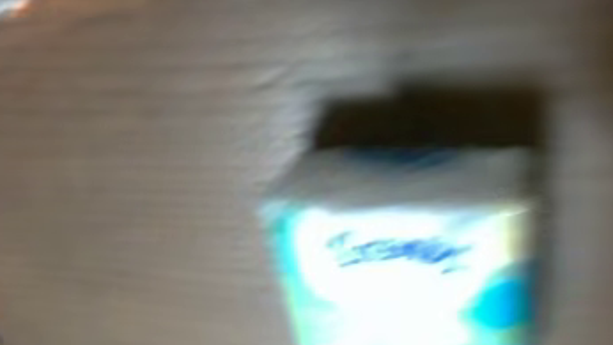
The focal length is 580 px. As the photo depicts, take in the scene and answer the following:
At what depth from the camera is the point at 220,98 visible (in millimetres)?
138

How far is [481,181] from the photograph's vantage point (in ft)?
0.354

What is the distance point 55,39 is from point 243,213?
0.062 metres

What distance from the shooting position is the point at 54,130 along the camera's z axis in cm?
16.0

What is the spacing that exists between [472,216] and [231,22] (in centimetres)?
6.6

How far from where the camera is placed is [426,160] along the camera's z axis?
12.0 cm

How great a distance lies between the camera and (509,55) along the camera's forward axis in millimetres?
112

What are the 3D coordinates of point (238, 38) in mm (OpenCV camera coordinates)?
(-15, -29, 129)

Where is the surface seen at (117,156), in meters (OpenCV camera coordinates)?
(-0.050, -0.004, 0.158)

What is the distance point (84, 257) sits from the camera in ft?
0.607

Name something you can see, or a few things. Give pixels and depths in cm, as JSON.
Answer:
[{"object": "teal box", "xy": [408, 303], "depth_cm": 11.1}]

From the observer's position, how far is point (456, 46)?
0.376 ft

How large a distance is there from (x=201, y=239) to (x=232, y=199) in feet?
0.065

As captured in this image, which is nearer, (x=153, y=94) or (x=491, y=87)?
(x=491, y=87)

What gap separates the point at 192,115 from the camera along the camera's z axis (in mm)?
143

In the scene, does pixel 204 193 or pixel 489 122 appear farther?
pixel 204 193

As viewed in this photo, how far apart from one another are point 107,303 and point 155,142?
73 mm

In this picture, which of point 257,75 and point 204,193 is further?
point 204,193
